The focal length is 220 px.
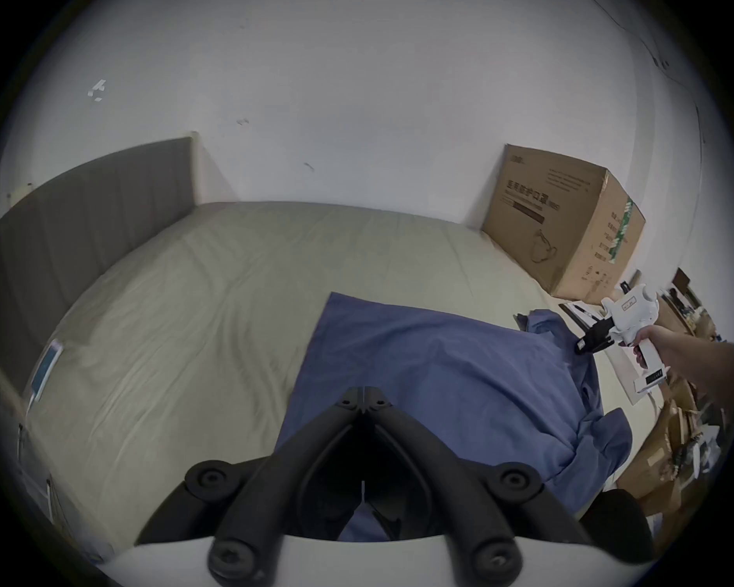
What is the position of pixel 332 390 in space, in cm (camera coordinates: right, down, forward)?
(-4.4, 12.2, 26.1)

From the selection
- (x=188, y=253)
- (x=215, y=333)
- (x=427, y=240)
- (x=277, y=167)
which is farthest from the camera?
(x=277, y=167)

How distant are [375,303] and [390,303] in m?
0.034

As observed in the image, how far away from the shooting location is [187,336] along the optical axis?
0.912 ft

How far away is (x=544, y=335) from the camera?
385 mm

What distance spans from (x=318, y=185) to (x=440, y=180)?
577mm

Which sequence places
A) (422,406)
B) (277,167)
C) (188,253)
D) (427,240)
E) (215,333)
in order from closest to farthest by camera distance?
(422,406) < (215,333) < (188,253) < (427,240) < (277,167)

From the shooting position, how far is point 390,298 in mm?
442

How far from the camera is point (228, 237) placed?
563 mm

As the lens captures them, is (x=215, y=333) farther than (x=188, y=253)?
No

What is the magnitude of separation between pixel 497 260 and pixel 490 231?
0.358 m

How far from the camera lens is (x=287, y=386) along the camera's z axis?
0.258 meters

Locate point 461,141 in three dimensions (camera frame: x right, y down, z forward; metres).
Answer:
(0.446, -0.716, 0.821)

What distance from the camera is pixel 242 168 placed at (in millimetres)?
823

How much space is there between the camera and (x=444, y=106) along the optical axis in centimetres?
72.0

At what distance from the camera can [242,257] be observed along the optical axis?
488mm

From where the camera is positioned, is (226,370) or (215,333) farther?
(215,333)

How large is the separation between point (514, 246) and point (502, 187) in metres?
0.325

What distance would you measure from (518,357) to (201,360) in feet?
1.735

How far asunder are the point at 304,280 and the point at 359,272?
128 mm

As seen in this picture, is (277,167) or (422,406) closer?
(422,406)

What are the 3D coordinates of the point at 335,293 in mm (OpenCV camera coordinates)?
(-62, 0, 423)

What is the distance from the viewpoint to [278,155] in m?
0.818
